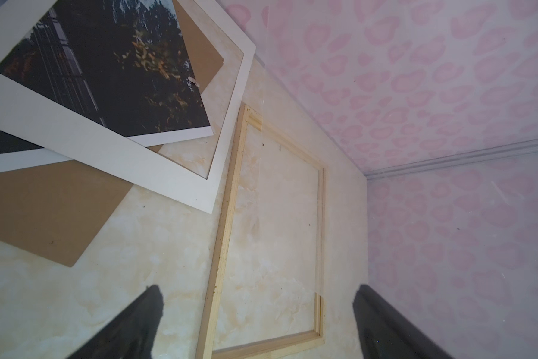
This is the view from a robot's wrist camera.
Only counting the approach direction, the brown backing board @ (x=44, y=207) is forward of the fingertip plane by 121 millimeters.
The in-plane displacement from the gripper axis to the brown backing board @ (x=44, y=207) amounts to 223 millimeters left and 33 millimeters down.
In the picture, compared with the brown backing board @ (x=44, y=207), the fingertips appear lower.
